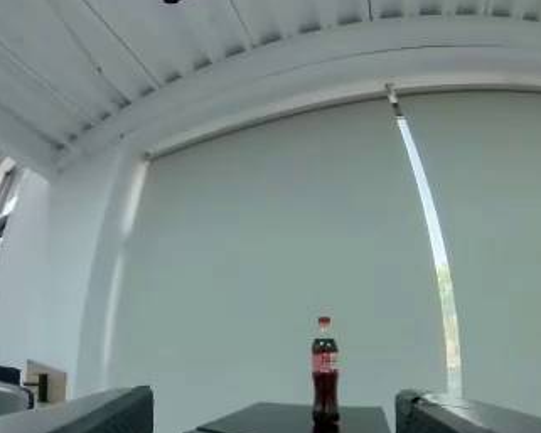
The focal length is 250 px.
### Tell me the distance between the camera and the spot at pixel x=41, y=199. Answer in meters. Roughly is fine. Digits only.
2.0

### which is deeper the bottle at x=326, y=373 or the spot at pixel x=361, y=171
spot at pixel x=361, y=171

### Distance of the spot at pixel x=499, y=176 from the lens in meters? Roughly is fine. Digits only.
1.0

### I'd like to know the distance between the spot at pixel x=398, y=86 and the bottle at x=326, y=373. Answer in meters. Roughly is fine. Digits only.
1.5

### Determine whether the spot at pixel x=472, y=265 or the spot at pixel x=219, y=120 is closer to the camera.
spot at pixel x=472, y=265

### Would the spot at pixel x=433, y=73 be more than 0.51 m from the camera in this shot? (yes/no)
yes

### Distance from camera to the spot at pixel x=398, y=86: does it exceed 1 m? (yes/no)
yes

